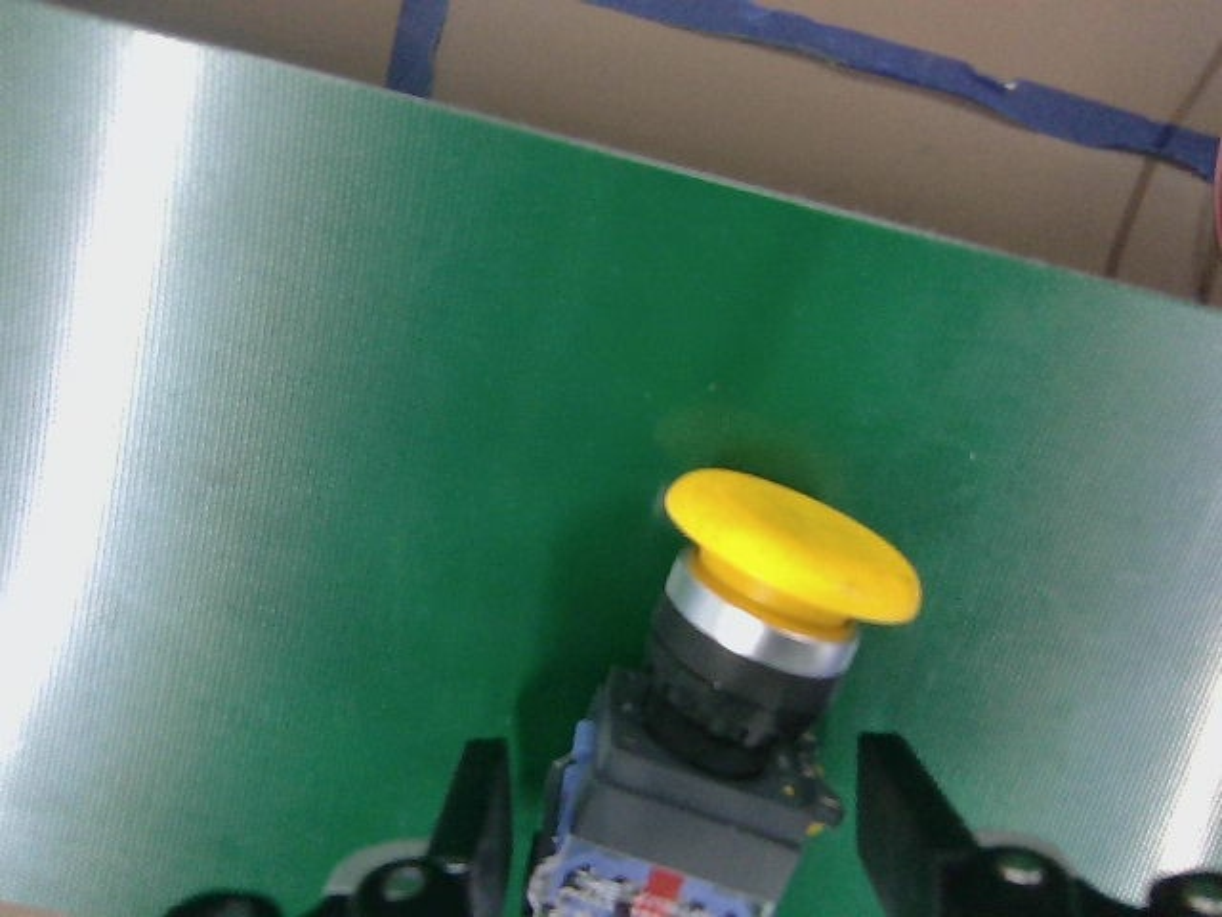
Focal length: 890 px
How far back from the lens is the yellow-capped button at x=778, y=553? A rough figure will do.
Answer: 13 centimetres
